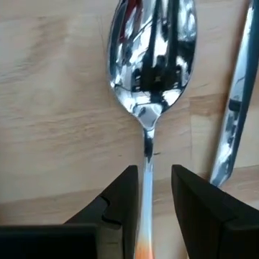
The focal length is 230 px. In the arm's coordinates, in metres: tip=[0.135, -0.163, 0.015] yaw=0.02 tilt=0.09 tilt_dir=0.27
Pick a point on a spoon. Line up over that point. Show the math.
Spoon: pixel (150, 50)
Spot straight below the gripper: (145, 152)
Offset right in the picture ~ 0.001 m
Offset up in the picture ~ 0.055 m
Picture right, in the arm's axes = (cos(yaw), sin(yaw)) = (cos(0.02), sin(0.02)) = (1.000, 0.020)
Picture up, in the arm's axes = (-sin(yaw), cos(yaw)) = (-0.020, 1.000)
Move = offset right * picture right + offset up * picture up = 0.001 * (1.000, 0.020) + 0.055 * (-0.020, 1.000) = (0.000, 0.055) m
Target = tip + move = (0.135, -0.163) + (0.000, 0.055) = (0.135, -0.108) m
Length of the move = sqrt(0.000**2 + 0.055**2) = 0.055 m
Lined up to begin with (within 0.02 m)? 0.055 >= 0.02, so no
